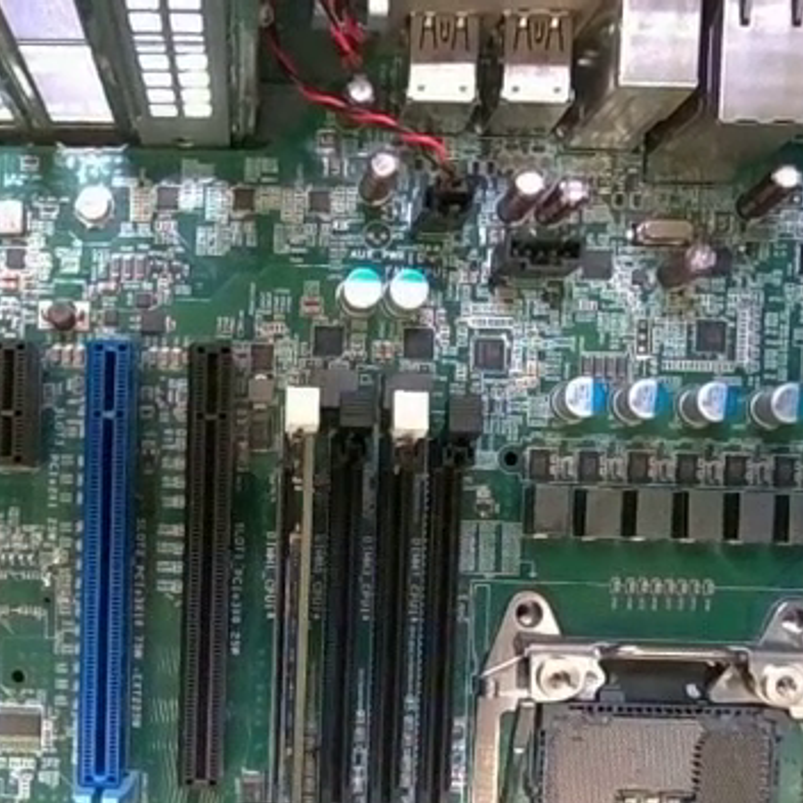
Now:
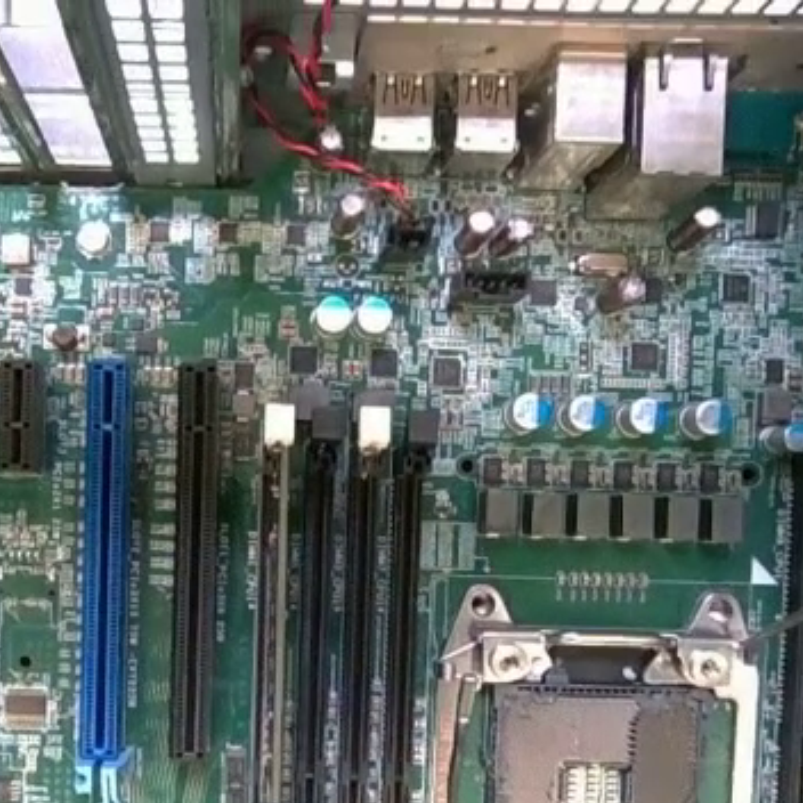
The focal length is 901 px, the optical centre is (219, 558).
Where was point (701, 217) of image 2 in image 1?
[780, 177]
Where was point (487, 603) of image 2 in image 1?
[533, 612]
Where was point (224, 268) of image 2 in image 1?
[239, 237]
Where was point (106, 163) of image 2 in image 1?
[107, 119]
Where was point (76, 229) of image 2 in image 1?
[74, 194]
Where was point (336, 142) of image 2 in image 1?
[366, 94]
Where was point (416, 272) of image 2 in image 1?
[454, 242]
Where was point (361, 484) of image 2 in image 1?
[393, 479]
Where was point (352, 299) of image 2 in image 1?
[383, 272]
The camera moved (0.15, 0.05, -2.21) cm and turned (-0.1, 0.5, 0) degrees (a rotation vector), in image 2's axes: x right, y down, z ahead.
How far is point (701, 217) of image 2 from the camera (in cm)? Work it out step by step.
Same point in image 1: (780, 177)
Lens distortion: too large to triangulate
Estimated depth ≈ 19.6 cm
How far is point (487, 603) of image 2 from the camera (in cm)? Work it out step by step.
Same point in image 1: (533, 612)
Lens distortion: small
Corrected for the turn = (533, 612) rotated by (0.1, -0.5, 0) degrees = (524, 610)
Parallax in x = 524 − 487 = 37 px
Pixels from centre = 524 − 219 = 305 px
Depth = (focal length × move right − pixels from centre × move ahead) ÷ parallax = (901 × 0.15 − 305 × (-2.21)) ÷ 37 = (135.15 − (-674.05)) ÷ 37 = 809.2 ÷ 37 = 21.9 cm
